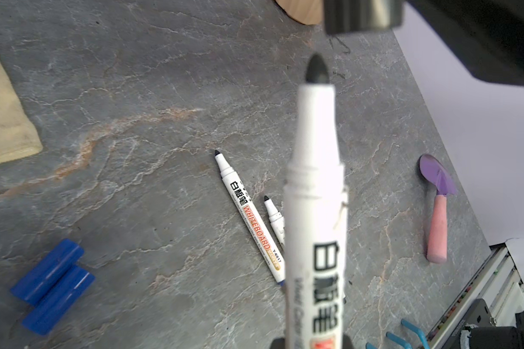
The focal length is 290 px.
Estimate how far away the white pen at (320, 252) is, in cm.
5.8
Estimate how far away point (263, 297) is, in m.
0.241
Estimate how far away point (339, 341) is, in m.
0.062
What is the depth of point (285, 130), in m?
0.322
